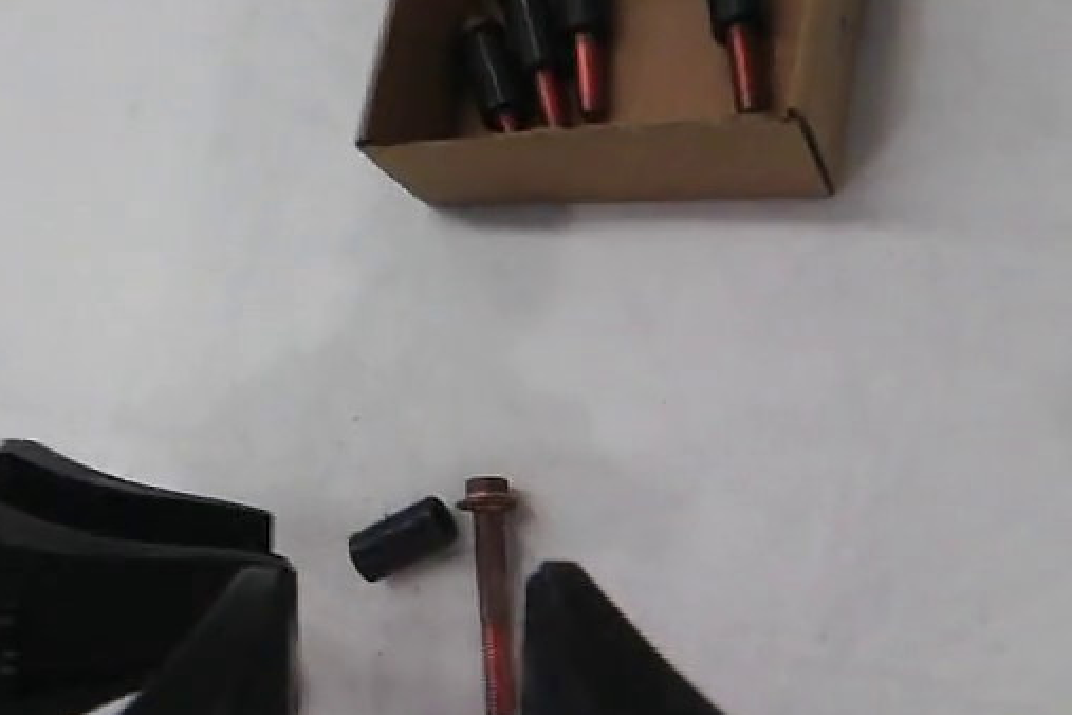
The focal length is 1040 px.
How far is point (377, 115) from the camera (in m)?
0.359
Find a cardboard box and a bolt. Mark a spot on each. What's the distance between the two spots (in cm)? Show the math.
Cardboard box: at (675, 140), depth ~ 30.5 cm
Bolt: at (491, 498), depth ~ 33.4 cm
Difference across the image ~ 12.0 cm
Depth difference = 33.4 - 30.5 = 2.9 cm
Straight-line distance = sqrt(difference across the image**2 + depth difference**2) = sqrt(12.0**2 + 2.9**2) = 12.3 cm
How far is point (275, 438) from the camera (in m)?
0.405
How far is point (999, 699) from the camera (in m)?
0.263
